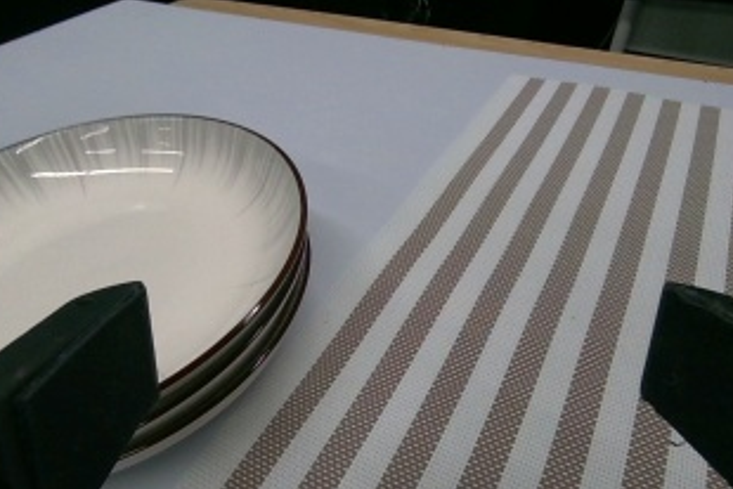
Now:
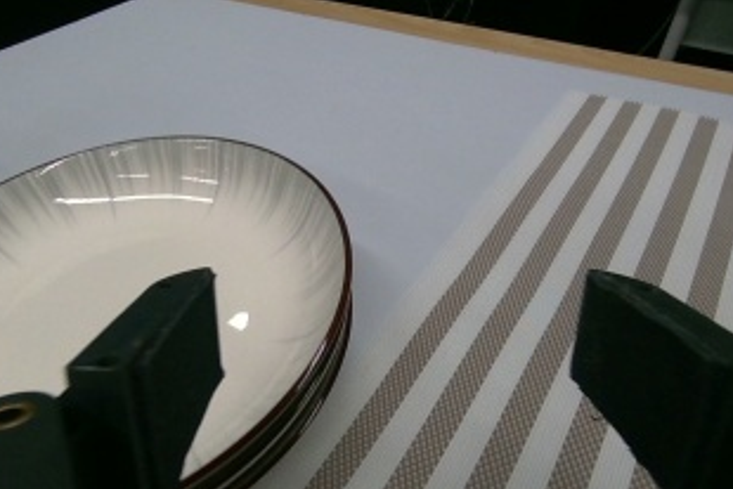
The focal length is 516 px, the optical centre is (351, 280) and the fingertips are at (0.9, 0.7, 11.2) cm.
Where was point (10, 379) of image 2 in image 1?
out of view
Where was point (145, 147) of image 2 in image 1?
[112, 126]
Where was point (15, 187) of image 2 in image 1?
out of view
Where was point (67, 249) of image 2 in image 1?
[38, 223]
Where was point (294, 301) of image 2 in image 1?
[252, 252]
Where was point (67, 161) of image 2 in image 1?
[39, 142]
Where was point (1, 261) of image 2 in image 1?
out of view
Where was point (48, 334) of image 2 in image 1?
[22, 301]
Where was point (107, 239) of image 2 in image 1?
[77, 212]
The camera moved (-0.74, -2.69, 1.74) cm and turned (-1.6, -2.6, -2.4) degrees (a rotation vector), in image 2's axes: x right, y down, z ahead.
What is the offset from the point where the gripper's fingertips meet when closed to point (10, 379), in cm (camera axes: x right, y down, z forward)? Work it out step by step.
Same point in image 1: out of view, so can't triangulate
Estimated depth: about 19.9 cm
Right of the camera: about -13.3 cm
Down from the camera: about 3.8 cm
Offset = (right, down, depth) - fingertips = (-13.3, 3.8, 19.9) - (0.9, 0.7, 11.2) = (-14.2, 3.1, 8.7) cm
If I closed now, would that point be between the fingertips? no
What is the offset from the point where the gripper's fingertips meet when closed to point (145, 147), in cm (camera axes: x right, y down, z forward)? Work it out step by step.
Same point in image 1: (112, 126)
Lens distortion: small
With the camera's turn undone = (112, 126) rotated by (1.6, 2.6, 2.4) degrees = (145, 104)
Parallax in y = 104 - 147 = -43 px
Pixels from centre = 104 - 280 = -176 px
Depth = (focal length * move down - pixels from centre * move ahead) / parallax = (516 * (-2.69) - (-176) * 1.74) / (-43) = (-1388.04 - (-306.24)) / (-43) = -1081.8 / (-43) = 25.2 cm
Right of the camera = (x - centre x) * depth / focal length = (145 - 351) * 25.2 / 516 = -10.1 cm
Down from the camera = (y - centre y) * depth / focal length = (147 - 280) * 25.2 / 516 = -6.5 cm
Offset = (right, down, depth) - fingertips = (-10.1, -6.5, 25.2) - (0.9, 0.7, 11.2) = (-11.0, -7.2, 14.0) cm
If I closed now, would that point be between the fingertips? no
